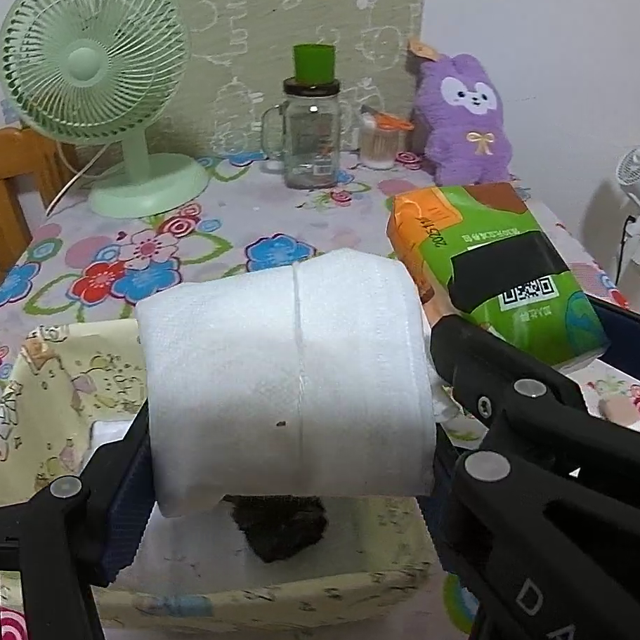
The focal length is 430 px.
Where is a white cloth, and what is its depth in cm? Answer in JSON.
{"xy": [289, 379], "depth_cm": 9.6}
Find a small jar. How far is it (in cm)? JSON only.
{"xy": [383, 131], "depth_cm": 57.1}
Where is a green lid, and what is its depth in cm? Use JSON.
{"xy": [312, 58], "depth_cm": 46.5}
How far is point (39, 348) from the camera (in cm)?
22.3
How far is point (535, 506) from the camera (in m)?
0.05
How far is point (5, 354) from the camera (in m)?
0.34
